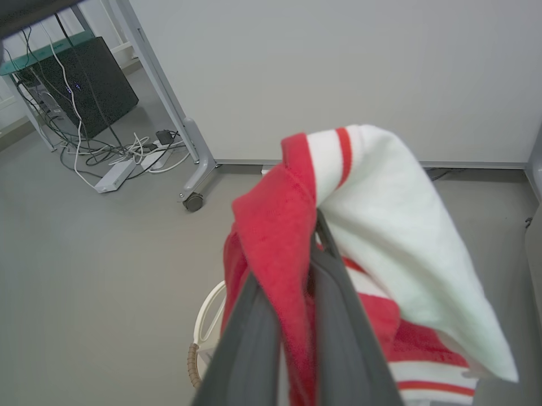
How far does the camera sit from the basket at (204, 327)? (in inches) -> 18.3
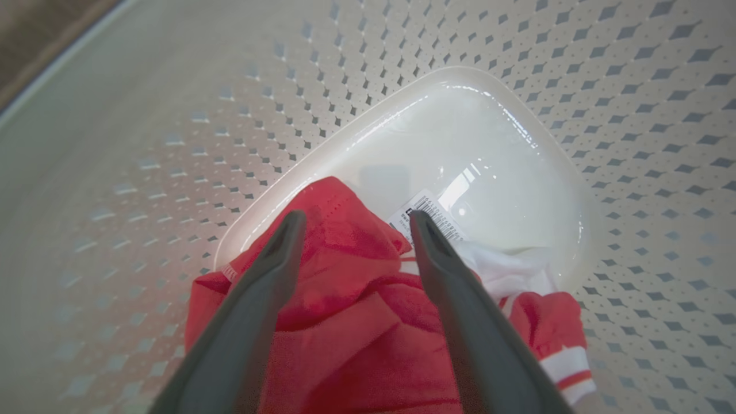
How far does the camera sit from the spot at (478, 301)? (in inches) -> 2.7
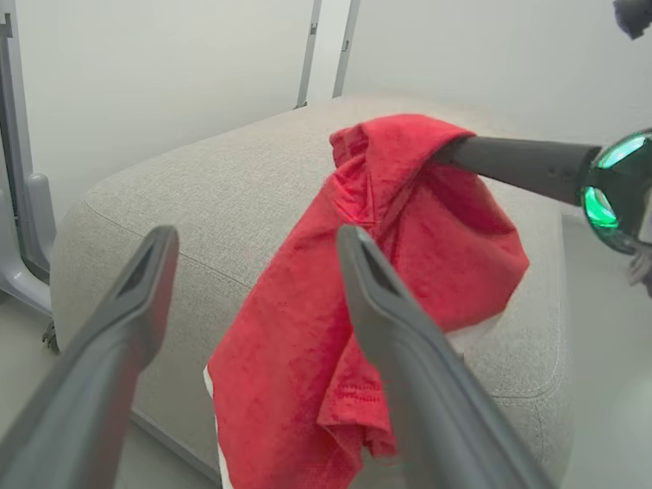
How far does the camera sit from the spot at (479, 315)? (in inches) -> 8.9
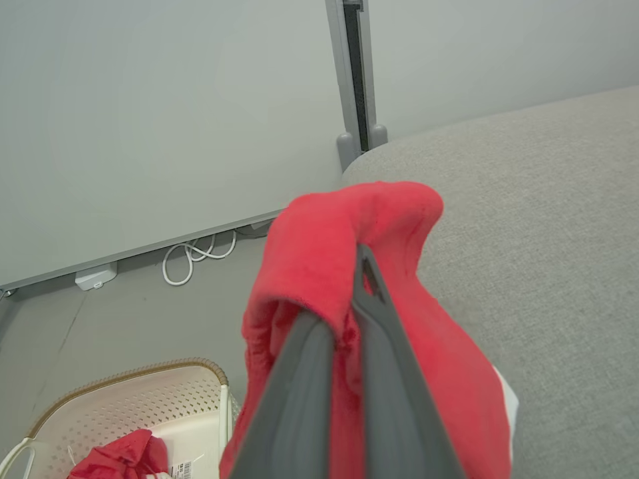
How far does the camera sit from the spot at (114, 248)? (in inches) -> 33.2
